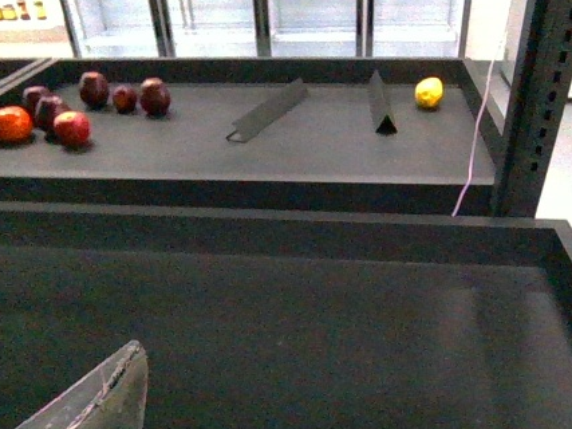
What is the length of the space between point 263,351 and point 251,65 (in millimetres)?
1072

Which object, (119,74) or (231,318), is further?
(119,74)

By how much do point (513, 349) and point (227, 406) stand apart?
351mm

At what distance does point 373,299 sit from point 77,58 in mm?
1274

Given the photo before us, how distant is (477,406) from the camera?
21.99 inches

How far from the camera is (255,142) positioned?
1.20 m

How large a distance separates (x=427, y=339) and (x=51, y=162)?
87.3 cm

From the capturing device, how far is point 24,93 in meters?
1.36

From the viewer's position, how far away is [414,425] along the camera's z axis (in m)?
0.54

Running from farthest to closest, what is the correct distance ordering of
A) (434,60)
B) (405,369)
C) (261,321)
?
(434,60)
(261,321)
(405,369)

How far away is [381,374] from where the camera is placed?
0.61 m

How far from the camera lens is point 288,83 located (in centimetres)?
154.7

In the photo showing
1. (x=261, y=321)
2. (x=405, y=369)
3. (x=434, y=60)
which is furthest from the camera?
(x=434, y=60)

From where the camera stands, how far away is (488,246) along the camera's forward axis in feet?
2.50

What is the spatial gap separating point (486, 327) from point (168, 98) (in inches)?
39.57

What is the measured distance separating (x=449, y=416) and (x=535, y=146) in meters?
0.38

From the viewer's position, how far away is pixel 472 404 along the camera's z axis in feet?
1.84

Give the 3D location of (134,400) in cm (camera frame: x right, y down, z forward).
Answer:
(-2.6, 3.2, 9.2)

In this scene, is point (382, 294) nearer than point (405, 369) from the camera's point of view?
No

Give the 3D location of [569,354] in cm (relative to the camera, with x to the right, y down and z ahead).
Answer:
(34.5, 17.0, 61.5)

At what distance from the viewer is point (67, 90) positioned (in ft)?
5.13

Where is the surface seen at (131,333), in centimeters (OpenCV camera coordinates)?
(-19.6, 15.2, 68.7)
